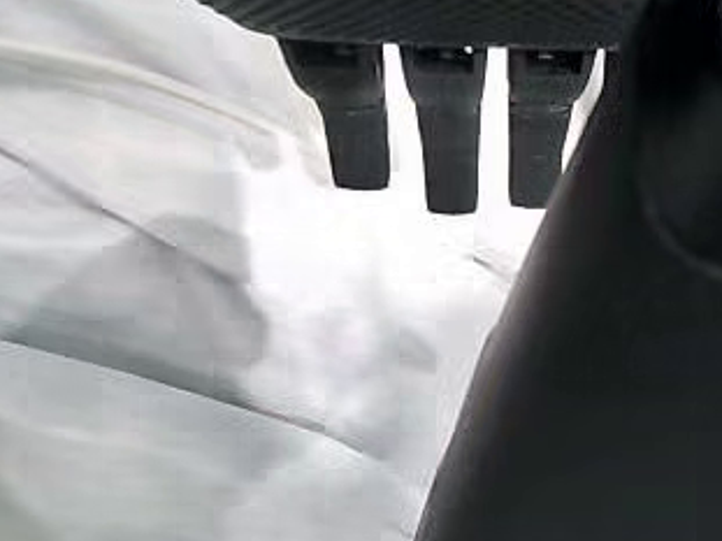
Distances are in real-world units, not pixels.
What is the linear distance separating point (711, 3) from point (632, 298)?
2.7 centimetres

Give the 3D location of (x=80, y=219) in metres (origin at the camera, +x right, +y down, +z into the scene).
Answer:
(-0.079, -0.015, 0.225)

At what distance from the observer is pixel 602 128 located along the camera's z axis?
6.2 cm

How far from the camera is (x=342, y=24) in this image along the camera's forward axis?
0.233 ft

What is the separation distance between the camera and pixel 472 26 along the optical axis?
0.07 m

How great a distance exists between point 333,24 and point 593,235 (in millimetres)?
33

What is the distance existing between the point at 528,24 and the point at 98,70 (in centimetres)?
19.9

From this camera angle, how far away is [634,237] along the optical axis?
6.0cm

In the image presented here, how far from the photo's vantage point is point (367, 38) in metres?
0.07

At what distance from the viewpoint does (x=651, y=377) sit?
0.07m

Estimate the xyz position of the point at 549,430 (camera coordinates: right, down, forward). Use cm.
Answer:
(2.1, 1.8, 7.6)

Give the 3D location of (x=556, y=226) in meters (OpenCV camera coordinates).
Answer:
(0.019, -0.004, 0.068)

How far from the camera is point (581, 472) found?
0.08 metres

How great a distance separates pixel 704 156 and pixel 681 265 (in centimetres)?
1.0

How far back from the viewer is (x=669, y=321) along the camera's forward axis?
6.2 centimetres

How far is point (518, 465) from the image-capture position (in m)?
0.08

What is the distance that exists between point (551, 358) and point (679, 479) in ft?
0.07
